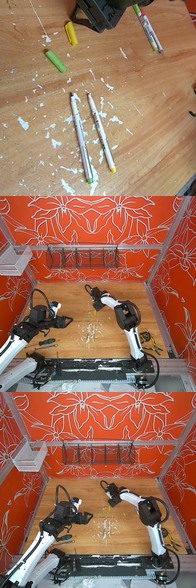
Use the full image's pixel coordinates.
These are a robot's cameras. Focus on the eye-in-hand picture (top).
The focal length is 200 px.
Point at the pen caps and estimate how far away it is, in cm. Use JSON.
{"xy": [55, 60], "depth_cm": 33.5}
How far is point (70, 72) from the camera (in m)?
0.354
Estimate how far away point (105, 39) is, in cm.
42.4
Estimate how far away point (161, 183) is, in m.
0.394
